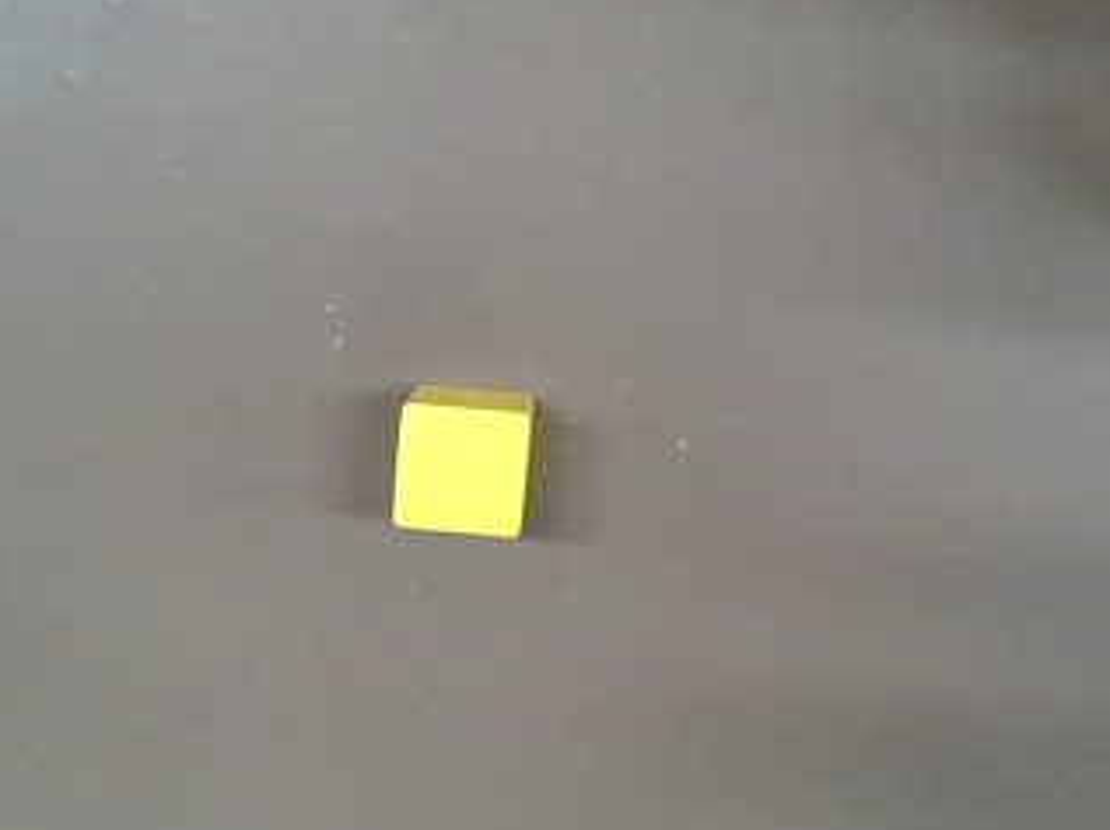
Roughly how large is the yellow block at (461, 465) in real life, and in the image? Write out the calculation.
Actual span ~ 5.4 cm
Endpoints: (456, 530), (469, 390)
Span in the image = sqrt((469 - 456)**2 + (530 - 390)**2) = 141 px
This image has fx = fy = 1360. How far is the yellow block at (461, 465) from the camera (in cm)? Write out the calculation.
Depth = focal length * actual span / span in the image = 1360 * 5.4 / 141 = 52.1 cm
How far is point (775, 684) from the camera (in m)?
0.58
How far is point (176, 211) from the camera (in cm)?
56.3
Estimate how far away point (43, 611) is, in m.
0.60
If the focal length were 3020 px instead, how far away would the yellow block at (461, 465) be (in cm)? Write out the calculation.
Depth = focal length * actual span / span in the image = 3020 * 5.4 / 141 = 115.7 cm
